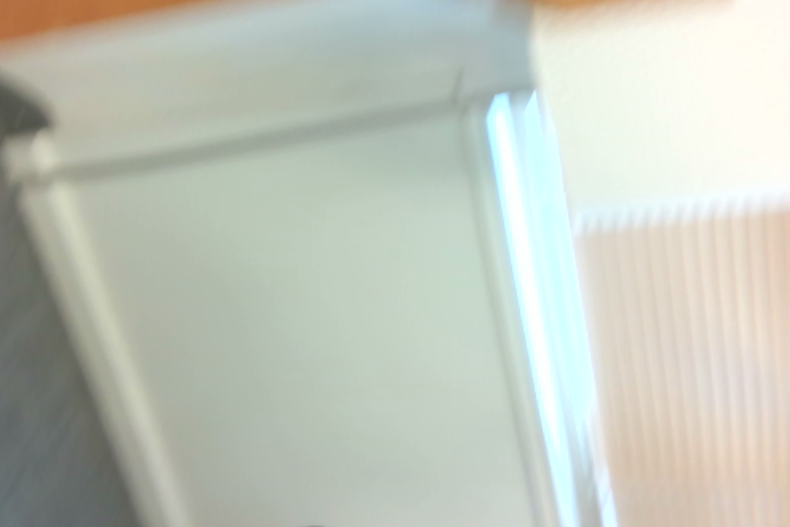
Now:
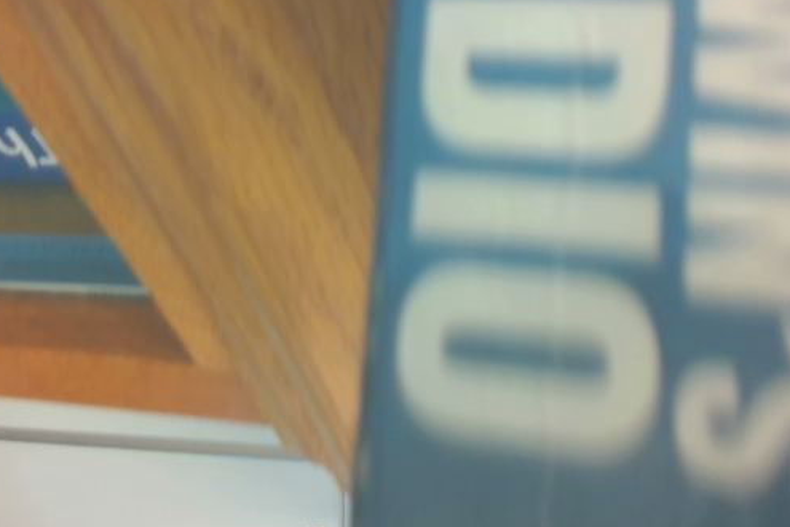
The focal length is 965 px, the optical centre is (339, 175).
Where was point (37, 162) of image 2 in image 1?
out of view
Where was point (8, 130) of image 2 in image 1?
out of view
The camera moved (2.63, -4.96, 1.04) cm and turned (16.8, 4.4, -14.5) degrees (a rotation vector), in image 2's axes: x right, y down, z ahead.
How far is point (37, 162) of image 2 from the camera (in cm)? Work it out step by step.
Match in image 1: out of view, so can't triangulate
Depth ≈ 30.1 cm
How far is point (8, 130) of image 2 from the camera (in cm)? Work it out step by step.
Match in image 1: out of view, so can't triangulate
Depth ≈ 29.4 cm
